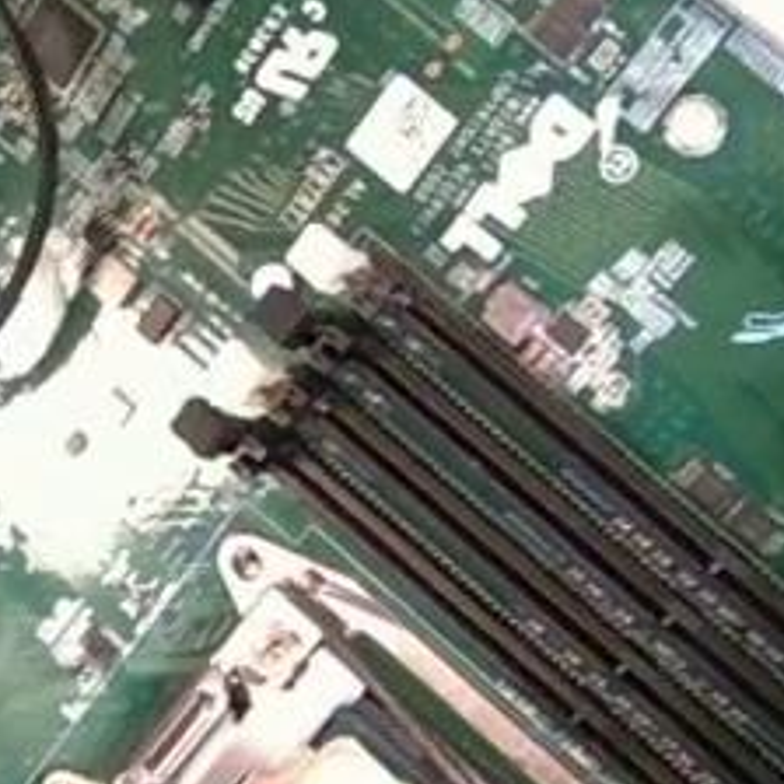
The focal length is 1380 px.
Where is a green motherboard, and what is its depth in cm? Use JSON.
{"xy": [334, 8], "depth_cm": 19.9}
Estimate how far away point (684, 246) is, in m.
0.191
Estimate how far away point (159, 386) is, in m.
0.219
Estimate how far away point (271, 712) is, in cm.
21.7
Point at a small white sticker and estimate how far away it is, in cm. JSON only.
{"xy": [404, 131], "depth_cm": 19.9}
